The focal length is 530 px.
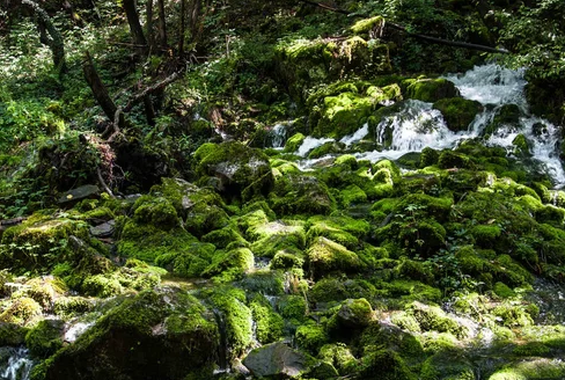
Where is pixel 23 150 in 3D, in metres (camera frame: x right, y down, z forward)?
(-5.61, -0.87, 11.31)

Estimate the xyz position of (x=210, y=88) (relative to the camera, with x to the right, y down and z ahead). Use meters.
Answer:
(-2.13, -2.98, 15.62)

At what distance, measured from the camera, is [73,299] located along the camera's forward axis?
5855mm

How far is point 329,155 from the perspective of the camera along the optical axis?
39.8 feet

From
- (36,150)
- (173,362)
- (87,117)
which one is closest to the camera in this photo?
(173,362)

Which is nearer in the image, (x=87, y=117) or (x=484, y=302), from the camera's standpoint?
(x=484, y=302)

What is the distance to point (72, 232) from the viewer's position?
737cm

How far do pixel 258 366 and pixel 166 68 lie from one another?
12.2m

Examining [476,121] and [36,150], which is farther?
[476,121]

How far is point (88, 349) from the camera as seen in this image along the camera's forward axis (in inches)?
190

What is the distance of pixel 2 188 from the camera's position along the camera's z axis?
30.8 feet

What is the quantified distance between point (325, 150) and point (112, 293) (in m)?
7.17

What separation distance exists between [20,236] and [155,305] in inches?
118

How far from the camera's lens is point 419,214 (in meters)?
7.95

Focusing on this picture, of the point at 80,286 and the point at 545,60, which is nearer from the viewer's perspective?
the point at 80,286

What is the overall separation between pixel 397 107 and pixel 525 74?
10.5 feet

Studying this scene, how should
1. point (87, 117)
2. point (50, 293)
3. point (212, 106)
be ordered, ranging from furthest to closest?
point (212, 106), point (87, 117), point (50, 293)

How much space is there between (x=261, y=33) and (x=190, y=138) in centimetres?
642

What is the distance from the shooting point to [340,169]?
10.7 metres

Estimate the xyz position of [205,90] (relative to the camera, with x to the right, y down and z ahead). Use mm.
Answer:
(-2189, -2809, 15078)

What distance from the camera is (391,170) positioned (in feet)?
34.1

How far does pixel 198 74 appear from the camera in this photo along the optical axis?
50.3 feet

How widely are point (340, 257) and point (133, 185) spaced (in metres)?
5.03
